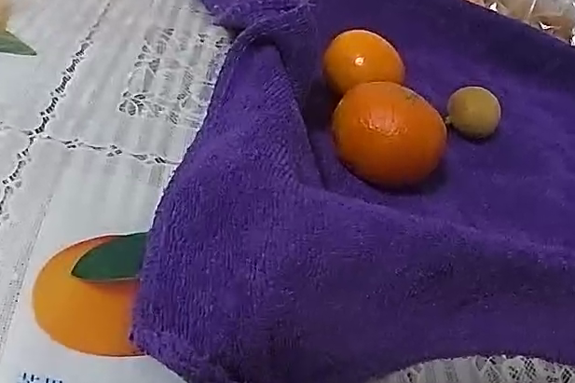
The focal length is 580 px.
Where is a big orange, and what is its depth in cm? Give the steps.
Location: (387, 130)
Endpoints: (340, 101), (434, 169)
Span in the image = sqrt((434 - 340)^2 + (169 - 101)^2) = 116 px
Actual span: about 4.0 cm
Depth = focal length * actual span / span in the image = 580 * 4.0 / 116 = 20.0 cm
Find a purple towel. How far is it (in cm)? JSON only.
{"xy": [294, 282], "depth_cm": 13.3}
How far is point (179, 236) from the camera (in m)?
0.143
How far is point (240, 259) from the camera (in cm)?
13.3
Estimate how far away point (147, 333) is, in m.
0.122
